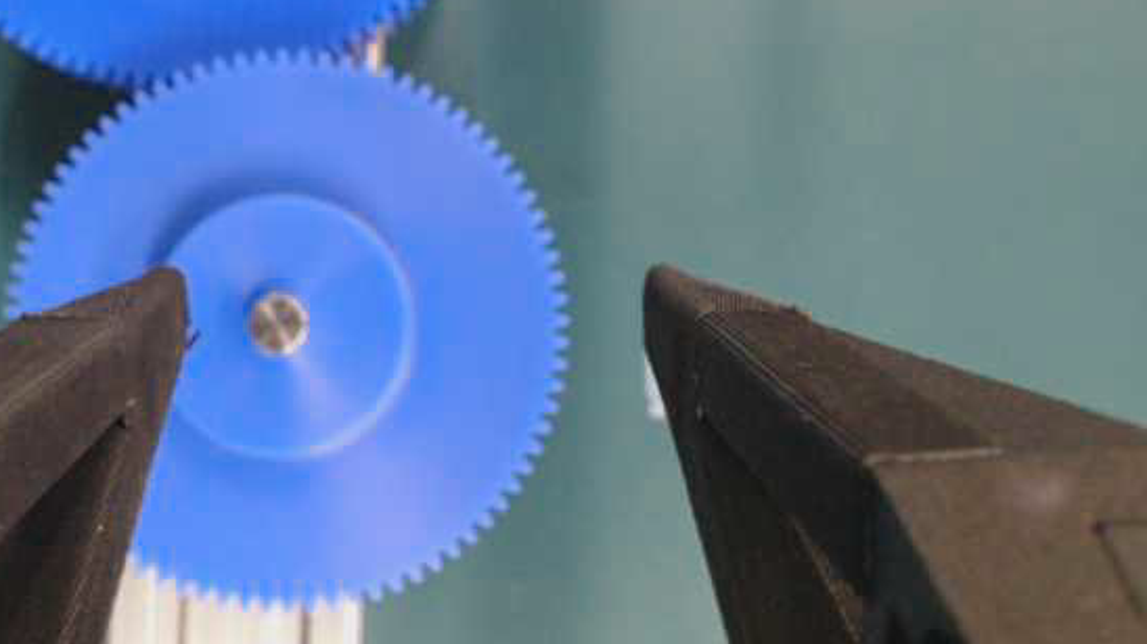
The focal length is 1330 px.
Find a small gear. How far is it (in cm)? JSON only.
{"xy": [363, 249], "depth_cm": 28.1}
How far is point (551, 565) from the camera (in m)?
0.347
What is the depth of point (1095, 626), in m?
0.084
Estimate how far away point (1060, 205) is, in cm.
35.7
